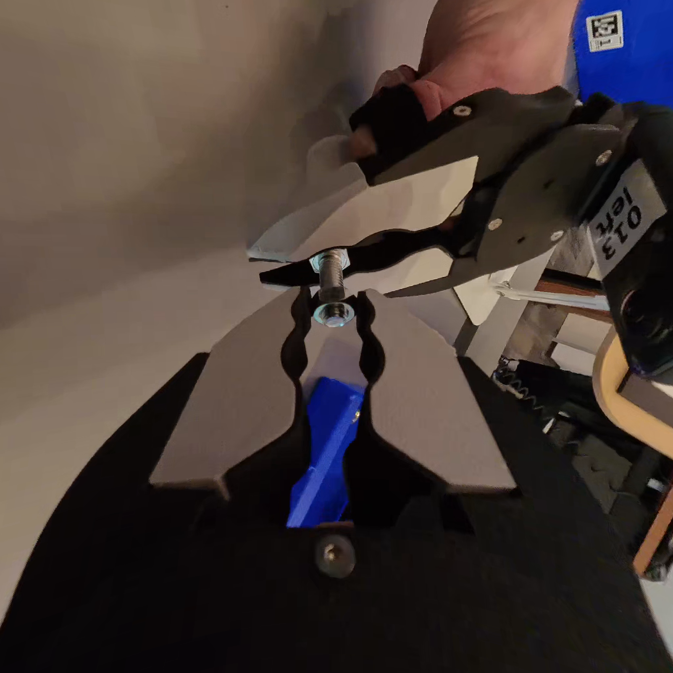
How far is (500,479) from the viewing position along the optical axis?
0.065 meters

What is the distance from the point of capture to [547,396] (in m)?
1.933

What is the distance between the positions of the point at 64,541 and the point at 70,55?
0.169 m

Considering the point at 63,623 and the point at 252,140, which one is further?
the point at 252,140

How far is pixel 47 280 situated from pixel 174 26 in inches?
4.92

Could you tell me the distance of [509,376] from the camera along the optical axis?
7.526ft

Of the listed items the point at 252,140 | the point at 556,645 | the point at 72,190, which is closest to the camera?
the point at 556,645

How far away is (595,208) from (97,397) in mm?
260

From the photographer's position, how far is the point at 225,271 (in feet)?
0.654

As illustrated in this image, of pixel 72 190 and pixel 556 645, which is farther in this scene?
pixel 72 190

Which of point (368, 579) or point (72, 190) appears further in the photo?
point (72, 190)

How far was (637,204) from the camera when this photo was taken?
0.407 feet

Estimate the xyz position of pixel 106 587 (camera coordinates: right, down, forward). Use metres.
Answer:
(-0.031, 0.033, 0.047)

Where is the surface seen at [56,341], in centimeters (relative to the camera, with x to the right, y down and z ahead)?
(-13.2, 0.1, 15.7)

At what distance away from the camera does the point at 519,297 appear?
1.321 ft

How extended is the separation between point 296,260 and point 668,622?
484.3cm

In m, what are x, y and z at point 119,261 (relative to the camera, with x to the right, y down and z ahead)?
(-0.106, -0.038, 0.162)

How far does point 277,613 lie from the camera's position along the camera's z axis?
0.148 ft

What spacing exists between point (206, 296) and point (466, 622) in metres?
0.189

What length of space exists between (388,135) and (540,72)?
0.255ft

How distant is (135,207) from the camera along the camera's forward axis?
0.516ft

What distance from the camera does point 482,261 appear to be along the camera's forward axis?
0.165m

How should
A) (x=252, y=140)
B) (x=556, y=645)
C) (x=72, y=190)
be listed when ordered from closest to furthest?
(x=556, y=645), (x=72, y=190), (x=252, y=140)
